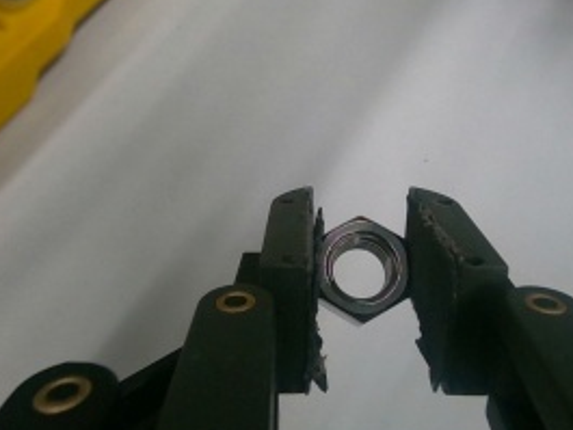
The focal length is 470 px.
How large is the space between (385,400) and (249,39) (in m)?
0.162

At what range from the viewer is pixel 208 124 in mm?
197

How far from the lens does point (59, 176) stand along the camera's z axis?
18.6cm

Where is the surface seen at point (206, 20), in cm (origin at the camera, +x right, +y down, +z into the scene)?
(-3.7, -9.0, 21.5)

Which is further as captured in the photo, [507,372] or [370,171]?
[370,171]

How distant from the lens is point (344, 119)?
0.659ft

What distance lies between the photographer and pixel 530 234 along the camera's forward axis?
18.8 cm

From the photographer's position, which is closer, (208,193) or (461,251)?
(461,251)

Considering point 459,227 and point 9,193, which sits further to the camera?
point 9,193

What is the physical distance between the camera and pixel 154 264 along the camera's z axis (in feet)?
0.577

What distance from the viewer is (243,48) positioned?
0.211 metres

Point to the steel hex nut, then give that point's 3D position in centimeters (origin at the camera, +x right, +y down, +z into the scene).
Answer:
(360, 269), at (2.8, 2.0, 17.8)

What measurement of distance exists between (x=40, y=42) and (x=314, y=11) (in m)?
0.119

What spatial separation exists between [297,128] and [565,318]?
0.484 feet

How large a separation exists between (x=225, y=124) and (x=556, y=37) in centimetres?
17.3

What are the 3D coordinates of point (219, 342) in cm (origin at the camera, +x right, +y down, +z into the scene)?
(-0.9, 1.7, 6.4)

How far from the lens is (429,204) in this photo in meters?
0.094

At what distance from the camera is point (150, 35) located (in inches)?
8.29
